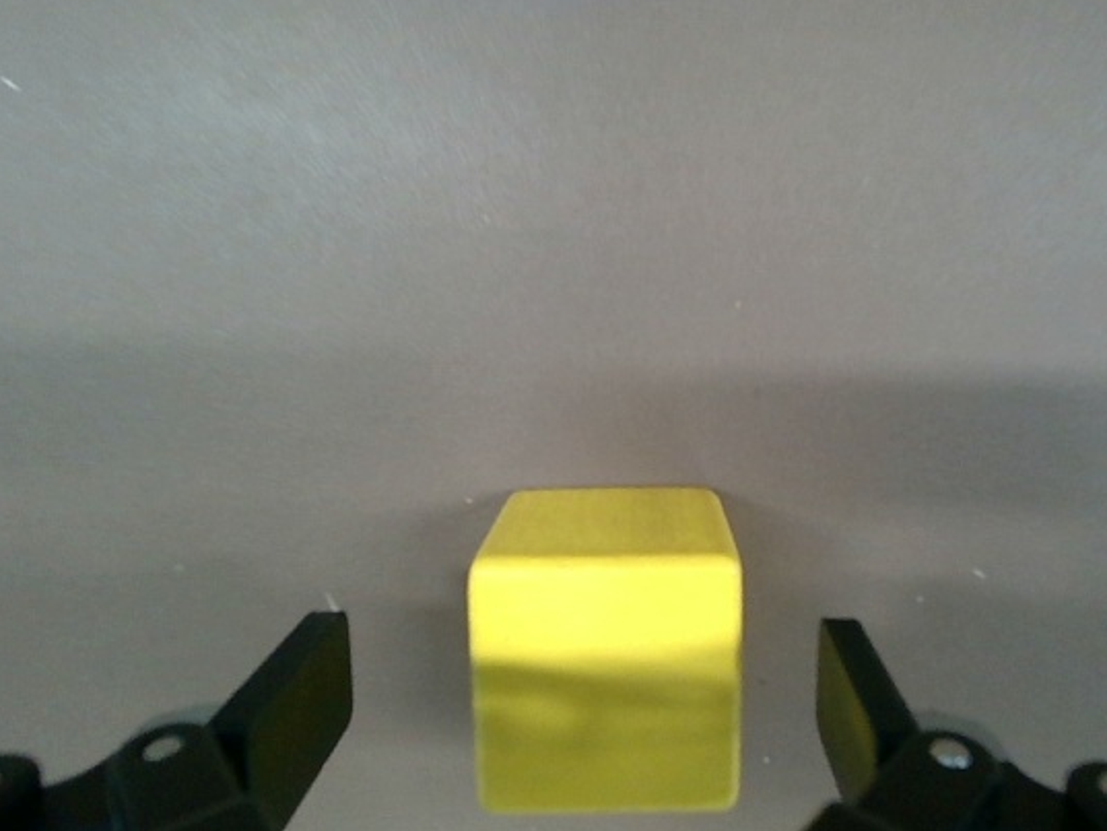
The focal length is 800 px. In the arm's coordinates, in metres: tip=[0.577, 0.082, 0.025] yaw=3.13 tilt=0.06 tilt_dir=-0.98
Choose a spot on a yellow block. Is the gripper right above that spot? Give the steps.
Yellow block: pixel (609, 677)
Spot straight below the gripper: (591, 638)
Offset right in the image ≈ 0.005 m
Offset up in the image ≈ 0.001 m
Image right, in the arm's axes = (cos(yaw), sin(yaw)) = (cos(3.13), sin(3.13)) = (-1.000, 0.012)
Image up, in the arm's axes = (-sin(yaw), cos(yaw)) = (-0.012, -1.000)
Move = offset right × image right + offset up × image up = 0.005 × (-1.000, 0.012) + 0.001 × (-0.012, -1.000) = (-0.005, -0.001) m
Goal = tip + move = (0.577, 0.082) + (-0.005, -0.001) = (0.572, 0.081) m
Distance to move = √((-0.005)² + (-0.001)²) = 0.005 m
Lined up (within 0.02 m)? 0.005 < 0.02, so yes
